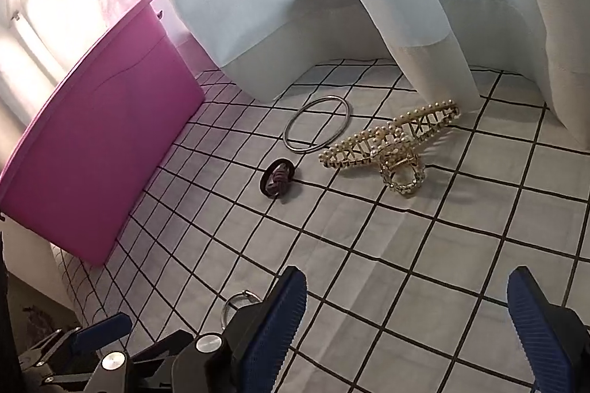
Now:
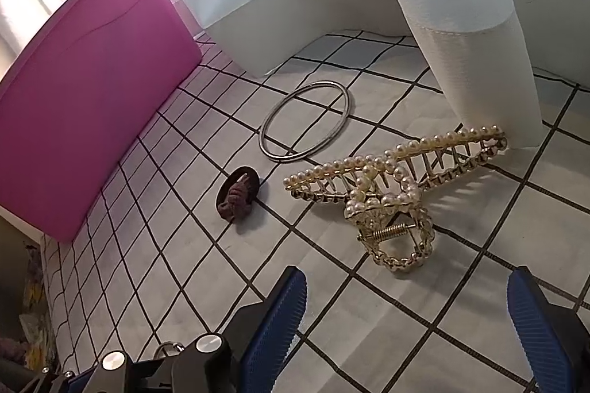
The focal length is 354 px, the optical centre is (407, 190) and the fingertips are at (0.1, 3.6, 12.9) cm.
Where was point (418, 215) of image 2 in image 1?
[414, 157]
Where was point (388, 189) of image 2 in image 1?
[393, 141]
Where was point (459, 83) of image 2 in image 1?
[426, 79]
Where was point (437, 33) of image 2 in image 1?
[408, 48]
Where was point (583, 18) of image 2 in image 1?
[497, 27]
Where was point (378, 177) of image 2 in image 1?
[386, 136]
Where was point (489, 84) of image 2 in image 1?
[443, 74]
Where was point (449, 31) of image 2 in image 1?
[416, 46]
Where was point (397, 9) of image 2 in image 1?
[376, 36]
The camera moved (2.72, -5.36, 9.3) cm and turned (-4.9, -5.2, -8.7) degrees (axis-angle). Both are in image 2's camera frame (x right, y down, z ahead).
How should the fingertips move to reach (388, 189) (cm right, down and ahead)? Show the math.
Same point in image 1: (393, 141)
Lens distortion: small
With the camera's turn undone = (393, 141) rotated by (4.9, 5.2, 8.7) degrees = (435, 111)
Disparity in y = 111 - 189 = -78 px
Pixels from centre = 111 - 190 = -79 px
Depth = (focal length * move down - pixels from centre * move ahead) / disparity = (354 * (-5.36) - (-79) * 9.3) / (-78) = (-1897.44 - (-734.7)) / (-78) = -1162.74 / (-78) = 14.9 cm
Right of the camera = (x - centre x) * depth / focal length = (388 - 407) * 14.9 / 354 = -0.8 cm
Down from the camera = (y - centre y) * depth / focal length = (189 - 190) * 14.9 / 354 = 0.0 cm
Offset = (right, down, depth) - fingertips = (-0.8, 0.0, 14.9) - (0.1, 3.6, 12.9) = (-0.9, -3.6, 2.0) cm
Between the fingers? no
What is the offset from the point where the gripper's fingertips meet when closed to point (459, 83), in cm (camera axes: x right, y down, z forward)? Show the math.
Same point in image 1: (426, 79)
Lens distortion: too large to triangulate
Estimated depth: about 14.9 cm
Right of the camera: about 2.3 cm
Down from the camera: about -4.7 cm
Offset = (right, down, depth) - fingertips = (2.3, -4.7, 14.9) - (0.1, 3.6, 12.9) = (2.2, -8.3, 2.0) cm
Between the fingers? no
